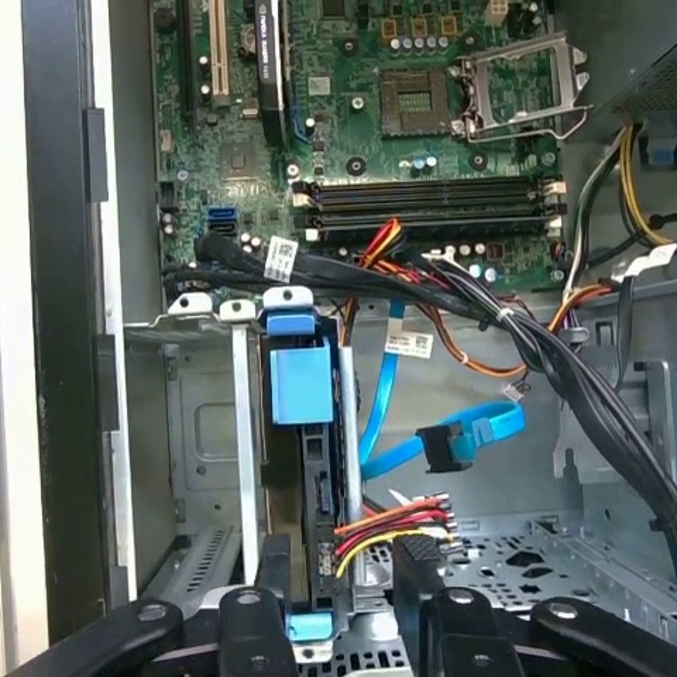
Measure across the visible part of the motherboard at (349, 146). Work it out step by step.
Actual size ≈ 24.2 cm
Opposite edges: (158, 146), (557, 146)
Apparent size = 557 - 158 = 399 px
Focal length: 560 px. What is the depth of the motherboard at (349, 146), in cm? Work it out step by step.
Distance = focal length * actual size / apparent size = 560 * 24.2 / 399 = 34.0 cm
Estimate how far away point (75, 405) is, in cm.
17.7
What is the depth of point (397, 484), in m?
0.351
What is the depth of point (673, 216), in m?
0.347
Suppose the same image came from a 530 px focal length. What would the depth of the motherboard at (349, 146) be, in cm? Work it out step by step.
Distance = focal length * actual size / apparent size = 530 * 24.2 / 399 = 32.1 cm
